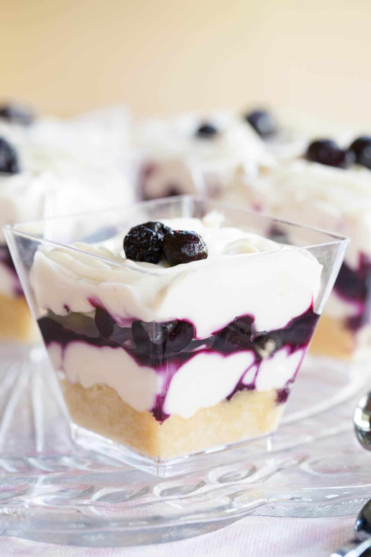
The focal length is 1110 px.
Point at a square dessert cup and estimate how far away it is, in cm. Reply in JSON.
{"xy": [174, 324], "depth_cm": 23.5}
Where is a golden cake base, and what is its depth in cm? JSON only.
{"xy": [174, 428], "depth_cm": 25.0}
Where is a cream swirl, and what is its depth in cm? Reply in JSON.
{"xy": [182, 286], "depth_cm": 23.3}
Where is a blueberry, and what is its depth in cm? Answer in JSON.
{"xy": [162, 337], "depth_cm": 23.6}
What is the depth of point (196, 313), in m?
0.237
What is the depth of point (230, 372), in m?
0.251
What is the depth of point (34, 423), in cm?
29.5
